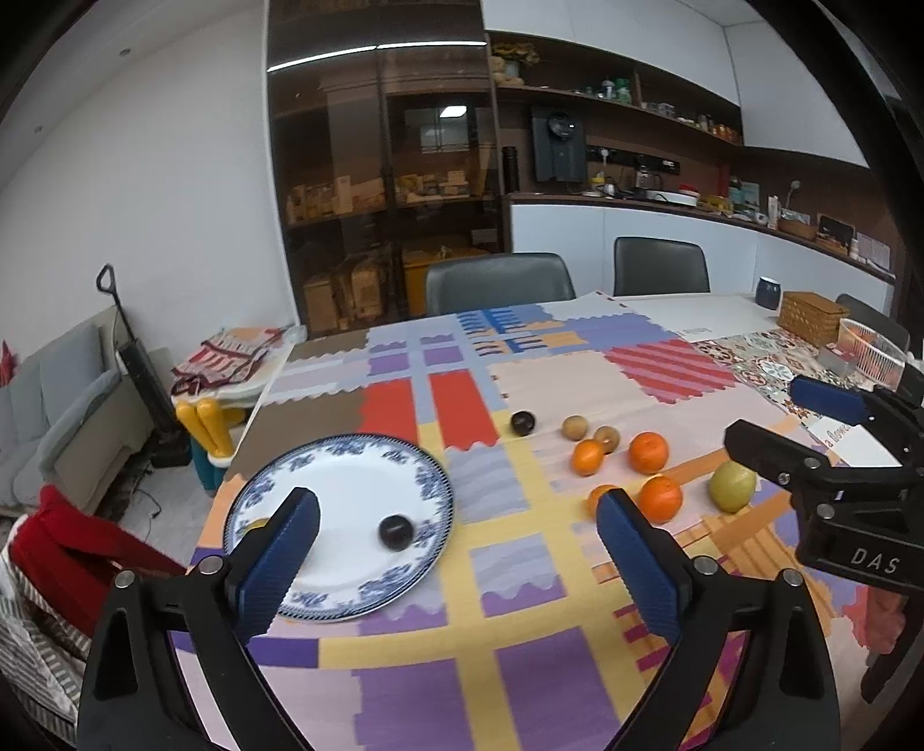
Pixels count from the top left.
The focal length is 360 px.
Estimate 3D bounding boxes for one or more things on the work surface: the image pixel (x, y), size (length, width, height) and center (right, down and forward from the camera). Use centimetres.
1. orange fruit: [588, 455]; [3.0, 2.2, 2.8]; [11.7, 8.0, 31.0] cm

